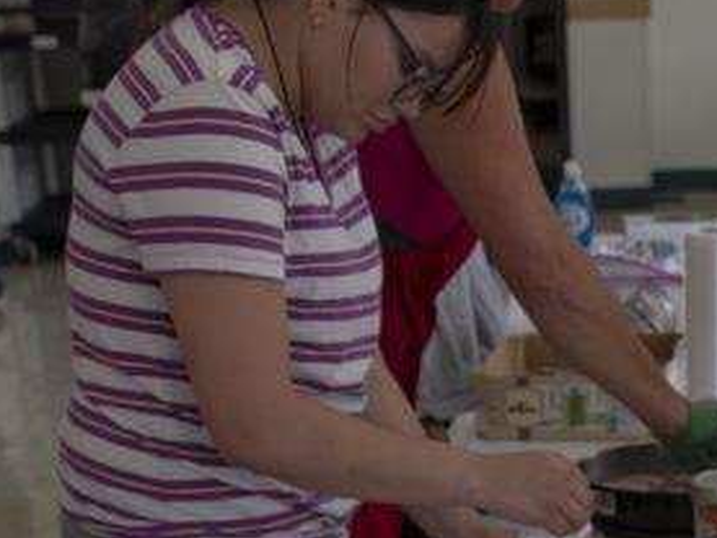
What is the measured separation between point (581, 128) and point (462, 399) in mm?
4479

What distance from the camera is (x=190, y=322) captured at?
118cm

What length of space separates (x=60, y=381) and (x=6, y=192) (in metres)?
2.11

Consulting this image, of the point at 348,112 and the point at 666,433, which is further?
the point at 666,433

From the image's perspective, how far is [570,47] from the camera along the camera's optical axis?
634 cm

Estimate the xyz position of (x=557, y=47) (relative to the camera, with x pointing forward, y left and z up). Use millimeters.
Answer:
(6344, -898, 1003)

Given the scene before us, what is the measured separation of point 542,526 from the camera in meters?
1.27

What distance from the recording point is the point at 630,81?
6390 mm

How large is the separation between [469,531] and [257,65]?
0.54m

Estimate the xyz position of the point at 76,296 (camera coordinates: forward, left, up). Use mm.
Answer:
(1310, 242, -23)

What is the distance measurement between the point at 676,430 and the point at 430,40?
0.60 metres

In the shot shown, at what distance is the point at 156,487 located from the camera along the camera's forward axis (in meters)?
1.31

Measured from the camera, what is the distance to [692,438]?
1.54 meters

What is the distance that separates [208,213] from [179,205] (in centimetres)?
2

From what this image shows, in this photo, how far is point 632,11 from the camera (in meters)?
6.27

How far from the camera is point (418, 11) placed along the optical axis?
4.04ft

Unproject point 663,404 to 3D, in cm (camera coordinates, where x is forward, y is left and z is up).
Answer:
(164, -36, -16)

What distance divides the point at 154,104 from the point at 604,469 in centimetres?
72

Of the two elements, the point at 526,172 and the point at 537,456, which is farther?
the point at 526,172

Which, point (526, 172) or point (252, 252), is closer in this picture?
point (252, 252)

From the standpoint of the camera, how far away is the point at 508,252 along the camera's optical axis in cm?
175
